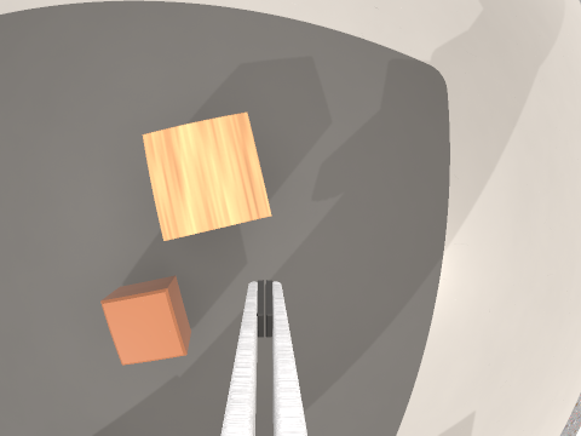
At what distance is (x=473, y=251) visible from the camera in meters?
0.185

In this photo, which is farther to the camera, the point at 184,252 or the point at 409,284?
the point at 409,284

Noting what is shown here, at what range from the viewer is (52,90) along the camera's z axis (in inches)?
4.63

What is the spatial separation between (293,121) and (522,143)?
8.28 inches

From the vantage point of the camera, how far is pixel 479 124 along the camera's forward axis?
18.9 centimetres

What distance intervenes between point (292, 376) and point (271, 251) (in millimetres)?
82

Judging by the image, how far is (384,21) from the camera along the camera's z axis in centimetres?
16.9

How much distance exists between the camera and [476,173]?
0.186 meters

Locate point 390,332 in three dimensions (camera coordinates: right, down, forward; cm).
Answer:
(6.2, 6.8, 16.6)

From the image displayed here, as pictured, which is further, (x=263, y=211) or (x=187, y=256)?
(x=187, y=256)

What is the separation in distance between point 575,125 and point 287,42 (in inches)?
14.77

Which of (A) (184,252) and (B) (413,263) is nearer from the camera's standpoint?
(A) (184,252)

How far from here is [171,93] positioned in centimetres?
13.5

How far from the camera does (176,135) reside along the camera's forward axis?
0.325ft

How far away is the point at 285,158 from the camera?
0.492ft

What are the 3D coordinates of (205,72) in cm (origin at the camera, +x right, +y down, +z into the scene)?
(-4.3, -7.7, 14.0)

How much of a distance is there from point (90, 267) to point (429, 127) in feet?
0.697
